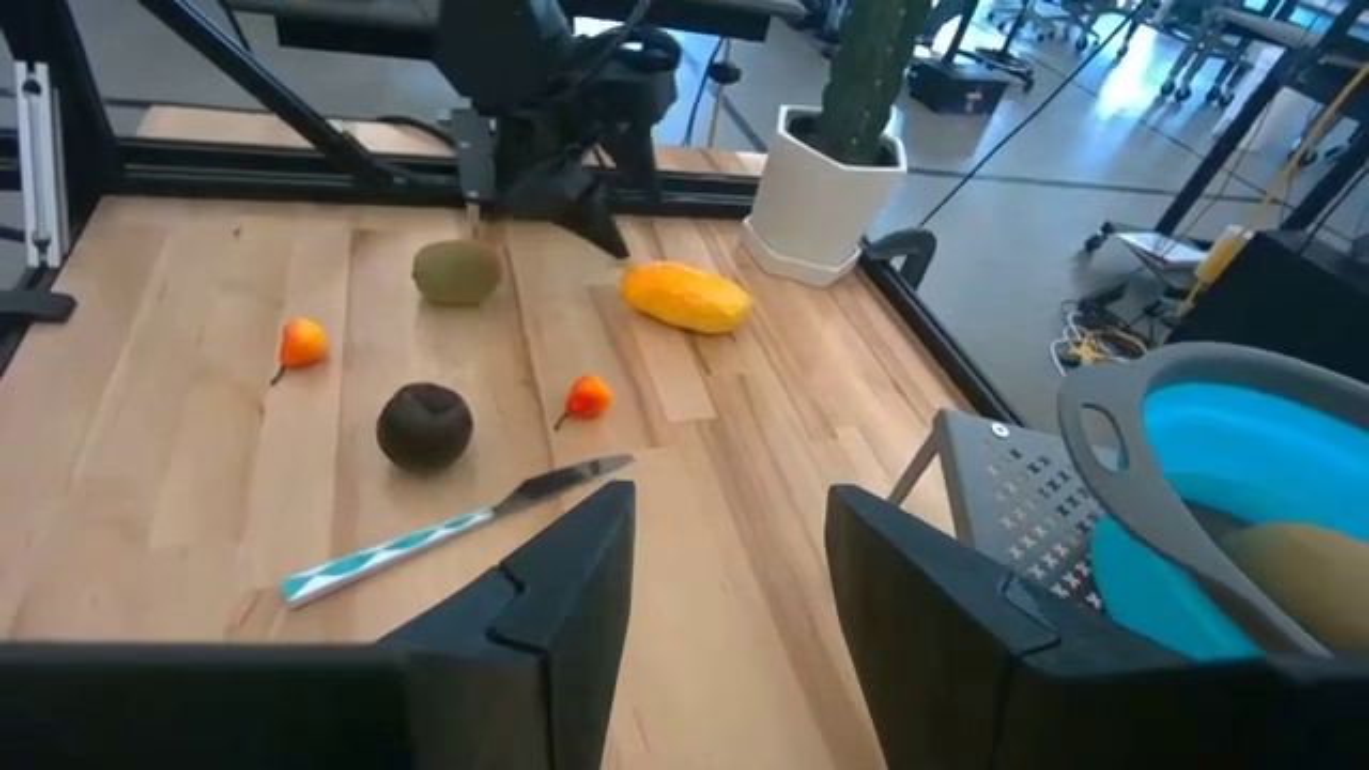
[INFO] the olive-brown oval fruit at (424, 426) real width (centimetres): 5.6
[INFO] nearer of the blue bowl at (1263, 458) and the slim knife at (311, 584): blue bowl
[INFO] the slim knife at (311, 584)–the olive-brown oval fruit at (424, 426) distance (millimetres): 107
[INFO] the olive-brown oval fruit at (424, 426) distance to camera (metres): 0.426
